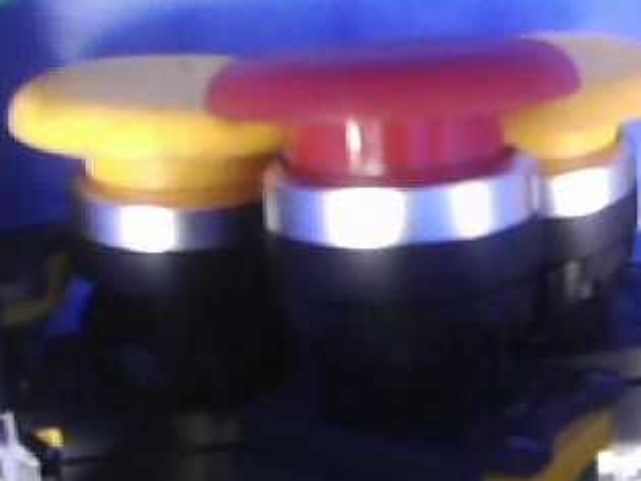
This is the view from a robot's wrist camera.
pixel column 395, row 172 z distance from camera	0.093 meters
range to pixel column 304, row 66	0.091 meters
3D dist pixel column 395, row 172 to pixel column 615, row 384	0.038 meters
